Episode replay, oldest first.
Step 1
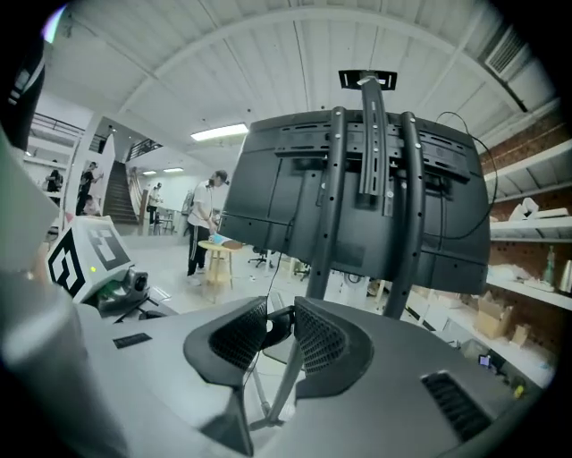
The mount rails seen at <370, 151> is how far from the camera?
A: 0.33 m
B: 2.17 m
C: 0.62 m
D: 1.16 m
A
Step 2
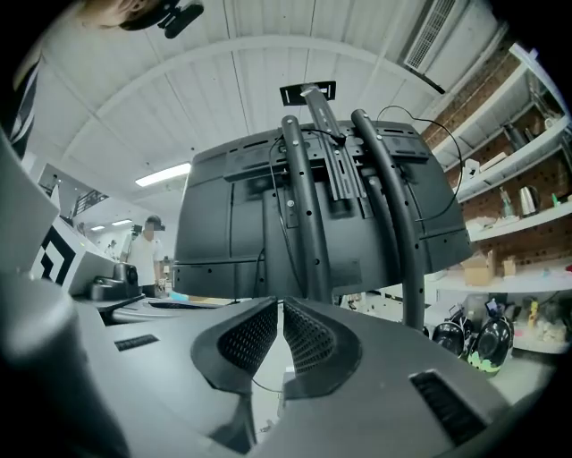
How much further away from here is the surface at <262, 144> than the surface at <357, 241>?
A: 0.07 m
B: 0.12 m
A
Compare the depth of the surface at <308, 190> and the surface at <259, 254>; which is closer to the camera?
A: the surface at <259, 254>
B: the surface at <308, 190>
B
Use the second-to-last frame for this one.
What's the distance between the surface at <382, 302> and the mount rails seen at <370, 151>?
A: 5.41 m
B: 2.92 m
B
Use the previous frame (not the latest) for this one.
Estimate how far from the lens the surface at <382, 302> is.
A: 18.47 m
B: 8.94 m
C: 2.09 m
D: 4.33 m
C
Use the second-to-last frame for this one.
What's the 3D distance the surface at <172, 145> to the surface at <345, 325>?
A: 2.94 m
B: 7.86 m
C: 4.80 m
C
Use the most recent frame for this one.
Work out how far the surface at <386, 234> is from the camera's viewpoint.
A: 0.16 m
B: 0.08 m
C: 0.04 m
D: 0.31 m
D
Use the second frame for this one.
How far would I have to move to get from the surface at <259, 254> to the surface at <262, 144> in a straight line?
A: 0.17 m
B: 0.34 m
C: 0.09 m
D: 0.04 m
B
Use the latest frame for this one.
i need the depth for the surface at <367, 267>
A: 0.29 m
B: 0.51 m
A
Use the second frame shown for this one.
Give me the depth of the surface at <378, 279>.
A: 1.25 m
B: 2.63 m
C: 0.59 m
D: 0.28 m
D
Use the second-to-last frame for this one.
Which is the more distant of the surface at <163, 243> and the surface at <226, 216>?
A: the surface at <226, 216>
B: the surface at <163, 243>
B
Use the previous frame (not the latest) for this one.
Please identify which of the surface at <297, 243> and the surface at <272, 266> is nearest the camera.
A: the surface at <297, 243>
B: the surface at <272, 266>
A
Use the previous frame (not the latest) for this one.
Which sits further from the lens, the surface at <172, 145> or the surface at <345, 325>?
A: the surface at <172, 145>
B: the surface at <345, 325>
A
